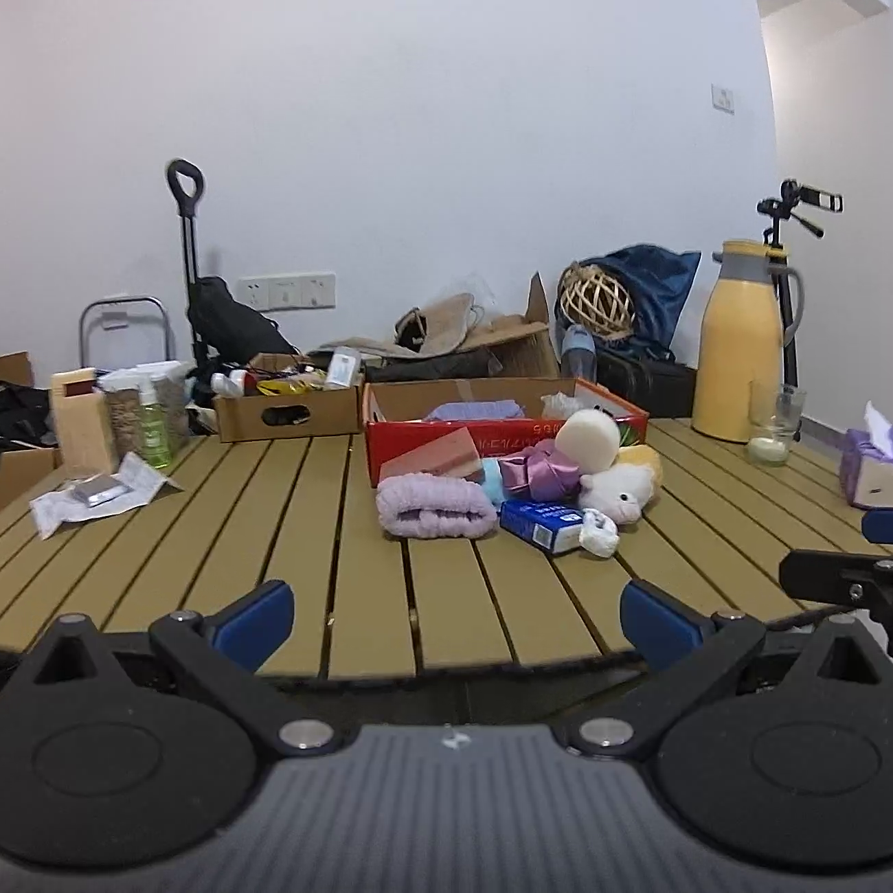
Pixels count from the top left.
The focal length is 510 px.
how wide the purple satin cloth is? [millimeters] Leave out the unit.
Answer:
68
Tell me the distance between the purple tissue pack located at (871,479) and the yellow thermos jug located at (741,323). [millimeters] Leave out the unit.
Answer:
302
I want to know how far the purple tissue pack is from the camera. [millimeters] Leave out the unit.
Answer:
454
